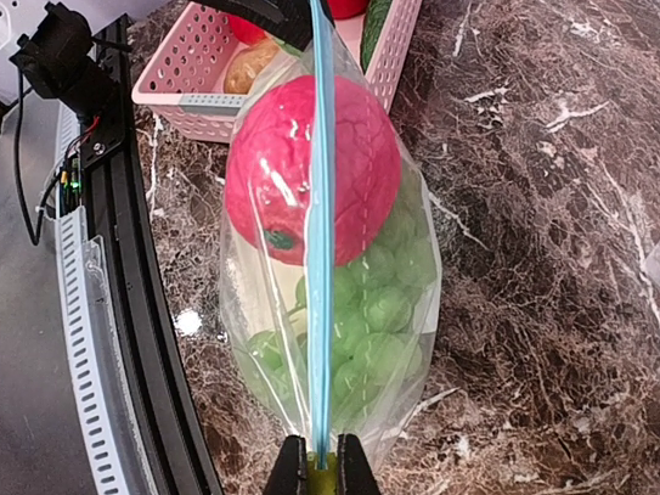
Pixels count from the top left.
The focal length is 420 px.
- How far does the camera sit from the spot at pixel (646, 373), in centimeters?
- 21.4 centimeters
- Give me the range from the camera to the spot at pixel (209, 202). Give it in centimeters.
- 35.1 centimeters
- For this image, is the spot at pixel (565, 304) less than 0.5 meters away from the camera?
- Yes
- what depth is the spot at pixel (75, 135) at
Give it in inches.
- 17.7 inches
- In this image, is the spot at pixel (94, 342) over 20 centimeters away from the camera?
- Yes
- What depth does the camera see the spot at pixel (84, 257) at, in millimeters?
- 369 millimeters
